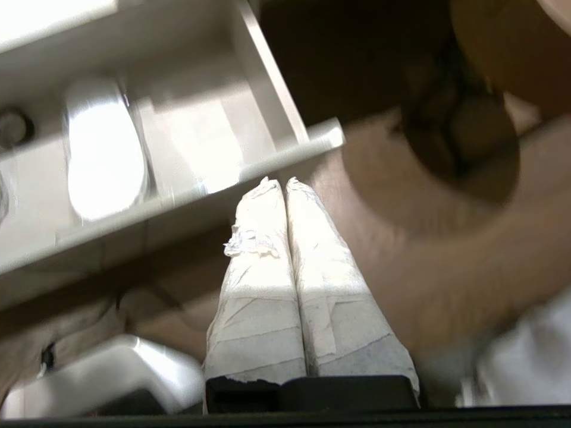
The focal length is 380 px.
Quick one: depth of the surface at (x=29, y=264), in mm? 463 millimeters
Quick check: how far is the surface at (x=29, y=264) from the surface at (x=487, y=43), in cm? 80.7 centimeters
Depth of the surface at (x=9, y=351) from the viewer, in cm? 92.1 centimeters
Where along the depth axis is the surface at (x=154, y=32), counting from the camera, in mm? 561 millimeters
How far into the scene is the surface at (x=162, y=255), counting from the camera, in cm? 100.1 centimeters
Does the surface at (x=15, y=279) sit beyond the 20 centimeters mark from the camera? yes
